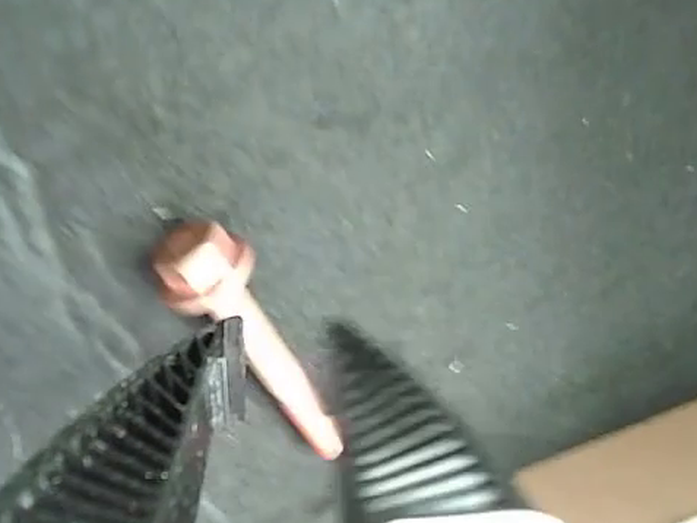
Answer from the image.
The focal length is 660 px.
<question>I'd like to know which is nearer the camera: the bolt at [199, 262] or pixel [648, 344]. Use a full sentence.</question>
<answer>Comparing the bolt at [199, 262] with pixel [648, 344], the nearer to the camera is the bolt at [199, 262].</answer>
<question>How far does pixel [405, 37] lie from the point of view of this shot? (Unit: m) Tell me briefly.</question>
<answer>The z-distance from the camera to pixel [405, 37] is 0.132 m.</answer>
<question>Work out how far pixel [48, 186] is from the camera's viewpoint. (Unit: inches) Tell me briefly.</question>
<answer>The camera sees pixel [48, 186] at a depth of 4.7 in.</answer>
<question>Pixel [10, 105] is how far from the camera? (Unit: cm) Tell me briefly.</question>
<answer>Measured from the camera, pixel [10, 105] is 11.2 cm away.</answer>
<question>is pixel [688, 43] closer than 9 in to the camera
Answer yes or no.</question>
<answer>yes</answer>
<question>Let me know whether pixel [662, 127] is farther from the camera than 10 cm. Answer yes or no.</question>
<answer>yes</answer>
